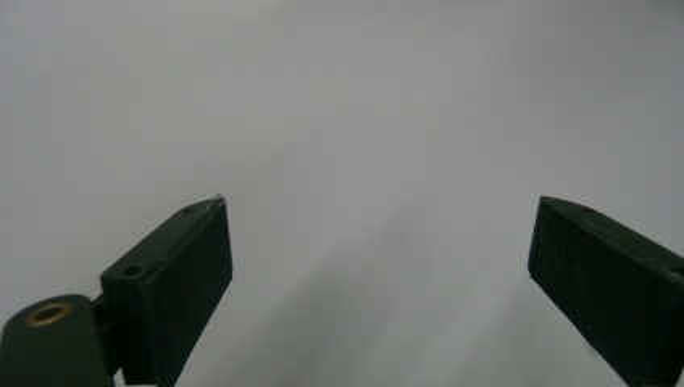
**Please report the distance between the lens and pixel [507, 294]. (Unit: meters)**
0.145 meters or so.

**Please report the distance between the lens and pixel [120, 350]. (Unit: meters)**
0.065 meters or so.

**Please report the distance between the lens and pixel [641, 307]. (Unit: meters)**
0.066 meters or so.

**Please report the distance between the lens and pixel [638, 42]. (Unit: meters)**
0.262 meters or so.

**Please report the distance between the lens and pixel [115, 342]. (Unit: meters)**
0.064 meters or so.

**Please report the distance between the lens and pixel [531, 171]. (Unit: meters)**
0.185 meters or so.

